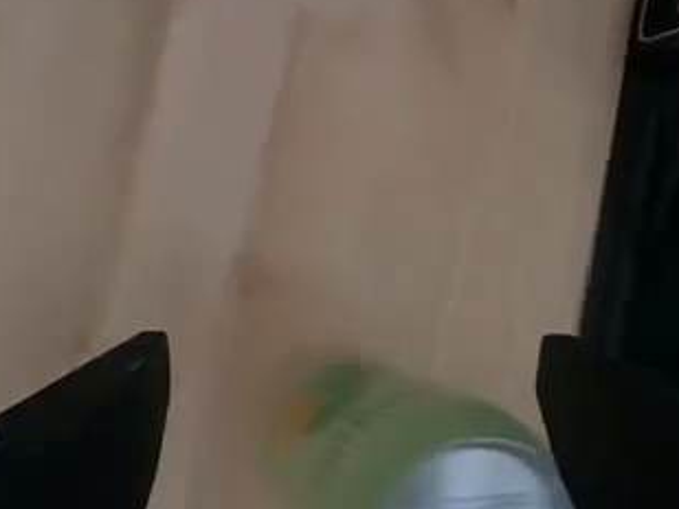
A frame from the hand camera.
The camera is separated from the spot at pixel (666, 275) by 326 mm.
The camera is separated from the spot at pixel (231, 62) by 279 mm.
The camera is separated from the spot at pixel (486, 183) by 309 mm.
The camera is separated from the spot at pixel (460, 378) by 302 mm.
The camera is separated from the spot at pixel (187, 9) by 275 mm.
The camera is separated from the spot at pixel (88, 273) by 262 mm.
